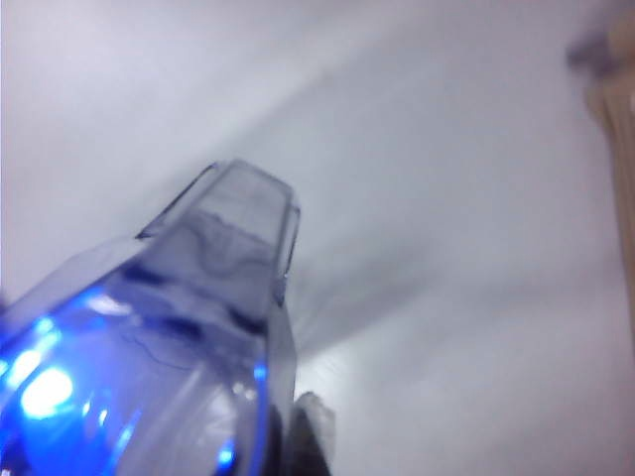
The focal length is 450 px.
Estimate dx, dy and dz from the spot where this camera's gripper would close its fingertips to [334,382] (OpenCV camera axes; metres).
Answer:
(0.013, 0.016, 0.068)

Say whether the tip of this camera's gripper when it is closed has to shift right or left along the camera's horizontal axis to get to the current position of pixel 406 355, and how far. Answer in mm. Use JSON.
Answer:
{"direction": "right", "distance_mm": 38}

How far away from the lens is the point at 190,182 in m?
0.16

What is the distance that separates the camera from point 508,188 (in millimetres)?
149

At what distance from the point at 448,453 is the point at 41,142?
187mm

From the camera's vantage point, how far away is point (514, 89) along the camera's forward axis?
146 millimetres

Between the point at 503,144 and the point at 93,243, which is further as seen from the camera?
the point at 93,243

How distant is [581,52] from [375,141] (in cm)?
6.9

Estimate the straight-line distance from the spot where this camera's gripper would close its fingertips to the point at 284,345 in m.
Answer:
0.07

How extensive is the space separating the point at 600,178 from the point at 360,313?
89 millimetres

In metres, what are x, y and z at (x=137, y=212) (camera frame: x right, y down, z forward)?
(-0.069, -0.009, 0.167)

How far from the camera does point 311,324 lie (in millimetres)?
162

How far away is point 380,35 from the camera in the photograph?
149 millimetres

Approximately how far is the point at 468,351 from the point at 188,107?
0.427 ft

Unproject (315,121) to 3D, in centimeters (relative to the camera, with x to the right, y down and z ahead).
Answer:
(-0.3, -4.0, 15.5)

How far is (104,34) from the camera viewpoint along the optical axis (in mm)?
162

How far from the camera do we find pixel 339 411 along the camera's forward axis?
16.4 cm

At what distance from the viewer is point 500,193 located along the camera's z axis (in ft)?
0.49

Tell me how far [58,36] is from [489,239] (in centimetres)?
17.0

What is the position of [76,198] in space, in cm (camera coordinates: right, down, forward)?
(-9.2, -1.4, 16.9)

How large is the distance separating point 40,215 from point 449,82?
15.6 centimetres

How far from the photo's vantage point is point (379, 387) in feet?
0.53

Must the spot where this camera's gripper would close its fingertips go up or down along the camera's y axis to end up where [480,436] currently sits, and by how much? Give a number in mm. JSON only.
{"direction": "down", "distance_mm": 33}

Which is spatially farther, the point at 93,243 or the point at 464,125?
the point at 93,243
